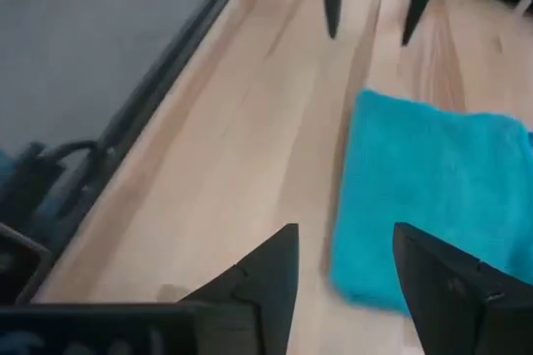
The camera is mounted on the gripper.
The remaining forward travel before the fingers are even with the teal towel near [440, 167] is 0.121 meters.
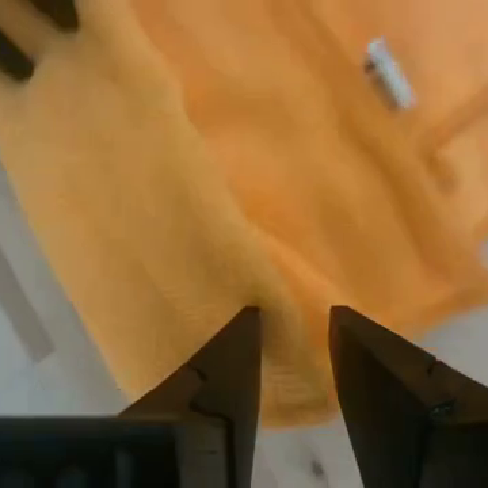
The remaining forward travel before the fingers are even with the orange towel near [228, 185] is 0.030 meters.
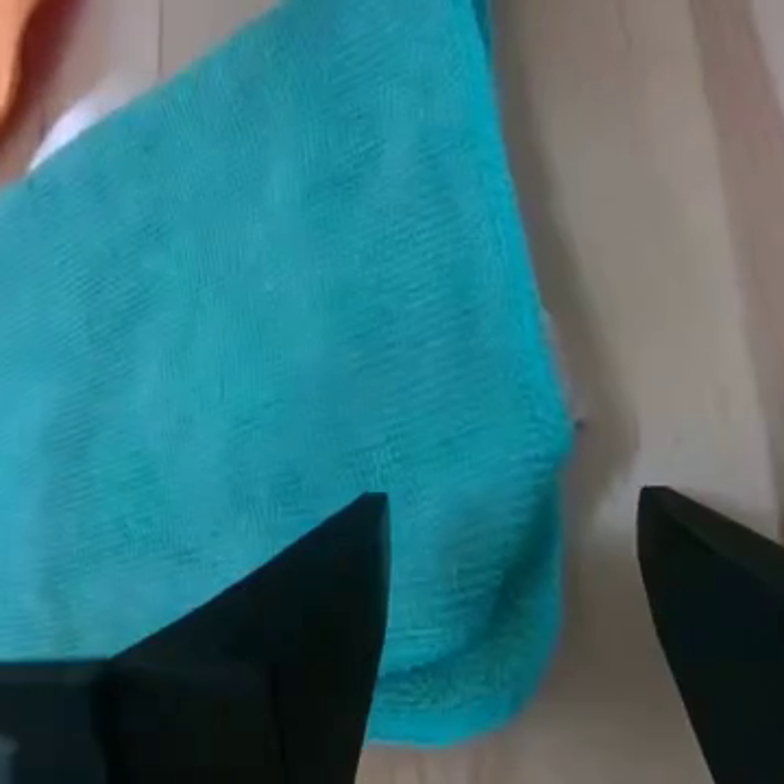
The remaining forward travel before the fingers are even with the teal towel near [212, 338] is 0.052 meters.
